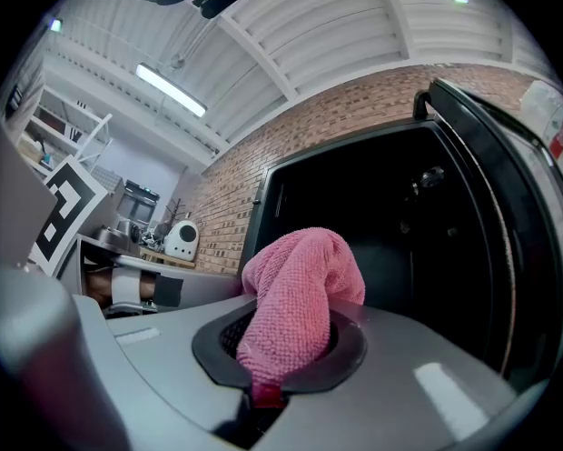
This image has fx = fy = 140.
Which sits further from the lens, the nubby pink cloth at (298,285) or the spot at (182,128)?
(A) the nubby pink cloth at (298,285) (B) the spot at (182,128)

(B)

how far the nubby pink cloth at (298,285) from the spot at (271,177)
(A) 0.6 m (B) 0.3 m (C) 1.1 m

(B)

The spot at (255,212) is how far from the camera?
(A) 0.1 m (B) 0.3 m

(B)

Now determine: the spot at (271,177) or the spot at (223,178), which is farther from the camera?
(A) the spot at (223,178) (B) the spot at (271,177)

(A)

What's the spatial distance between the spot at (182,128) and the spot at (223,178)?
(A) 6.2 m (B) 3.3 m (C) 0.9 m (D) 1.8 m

(D)

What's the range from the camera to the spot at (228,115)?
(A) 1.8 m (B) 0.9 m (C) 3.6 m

(A)

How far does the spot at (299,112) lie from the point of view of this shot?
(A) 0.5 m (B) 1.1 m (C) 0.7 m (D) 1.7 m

(B)

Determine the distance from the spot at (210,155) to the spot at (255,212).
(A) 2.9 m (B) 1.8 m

(A)

